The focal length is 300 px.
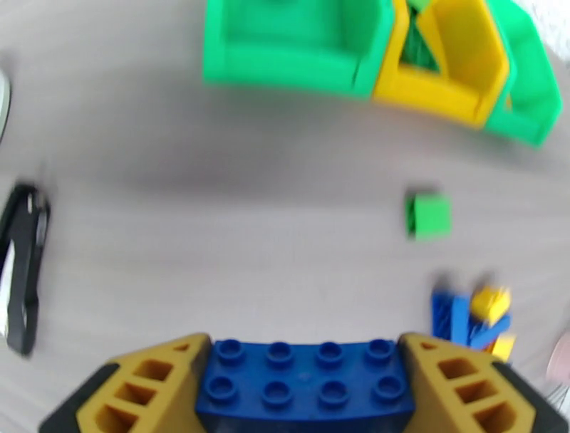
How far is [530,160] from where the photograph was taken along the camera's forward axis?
28.8 cm

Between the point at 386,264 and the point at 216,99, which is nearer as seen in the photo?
the point at 216,99

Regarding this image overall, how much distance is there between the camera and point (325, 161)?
0.22 meters

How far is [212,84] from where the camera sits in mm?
209

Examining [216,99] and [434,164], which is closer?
[216,99]

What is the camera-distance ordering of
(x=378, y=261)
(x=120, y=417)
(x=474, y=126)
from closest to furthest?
(x=120, y=417) → (x=378, y=261) → (x=474, y=126)

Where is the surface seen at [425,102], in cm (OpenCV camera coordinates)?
(10.1, -8.2, 21.0)

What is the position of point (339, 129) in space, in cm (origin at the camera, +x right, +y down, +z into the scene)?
(3.3, -6.1, 22.9)

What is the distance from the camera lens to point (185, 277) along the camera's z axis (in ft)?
0.64

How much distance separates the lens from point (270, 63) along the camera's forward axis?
18.1 centimetres

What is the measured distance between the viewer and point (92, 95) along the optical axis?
7.31 inches

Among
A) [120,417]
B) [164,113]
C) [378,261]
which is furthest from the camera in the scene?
[378,261]

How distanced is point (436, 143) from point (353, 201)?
0.10 meters

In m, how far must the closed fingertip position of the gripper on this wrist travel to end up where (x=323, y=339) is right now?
0.14

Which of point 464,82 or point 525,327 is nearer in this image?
point 464,82

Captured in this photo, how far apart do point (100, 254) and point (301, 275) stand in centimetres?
15.4

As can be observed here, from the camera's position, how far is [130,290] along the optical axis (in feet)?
0.61

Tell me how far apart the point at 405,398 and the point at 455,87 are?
229mm

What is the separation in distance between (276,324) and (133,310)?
10.9 cm

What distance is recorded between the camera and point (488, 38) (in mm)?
194

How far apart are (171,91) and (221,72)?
52 millimetres

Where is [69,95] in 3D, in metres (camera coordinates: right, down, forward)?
(-0.196, -0.095, 0.180)

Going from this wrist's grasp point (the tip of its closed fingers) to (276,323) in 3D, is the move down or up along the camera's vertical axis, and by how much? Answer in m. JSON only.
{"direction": "down", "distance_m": 0.038}

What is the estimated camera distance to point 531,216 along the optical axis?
0.922 feet

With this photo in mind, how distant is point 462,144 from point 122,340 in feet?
1.15

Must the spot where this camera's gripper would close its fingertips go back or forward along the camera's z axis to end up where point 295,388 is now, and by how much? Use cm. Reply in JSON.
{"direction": "back", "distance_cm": 2.7}

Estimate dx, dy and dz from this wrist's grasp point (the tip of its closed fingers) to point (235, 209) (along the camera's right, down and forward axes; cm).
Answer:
(-4.6, -4.6, 11.7)
